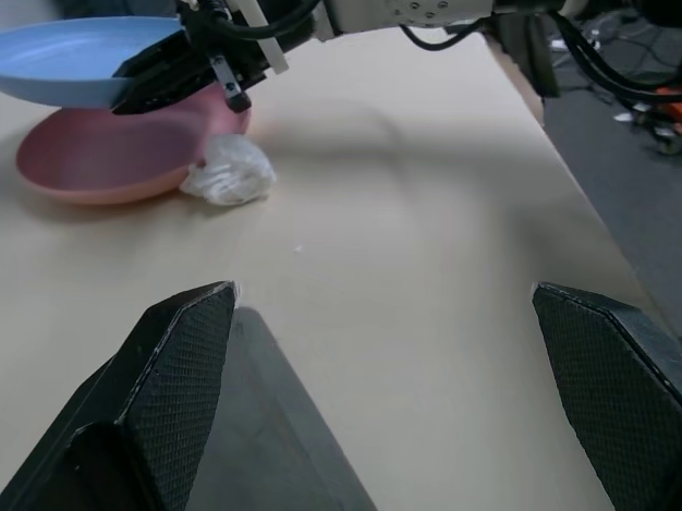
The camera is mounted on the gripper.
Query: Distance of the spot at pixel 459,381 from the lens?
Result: approximately 19.9 centimeters
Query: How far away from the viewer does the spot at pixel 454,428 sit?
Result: approximately 18.4 centimeters
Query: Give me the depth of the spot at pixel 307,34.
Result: approximately 29.4 centimeters
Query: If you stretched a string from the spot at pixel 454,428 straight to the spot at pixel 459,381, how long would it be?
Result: approximately 2.3 centimeters
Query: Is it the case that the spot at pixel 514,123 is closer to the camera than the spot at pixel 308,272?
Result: no
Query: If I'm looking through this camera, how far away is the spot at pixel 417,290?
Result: approximately 24.0 centimeters
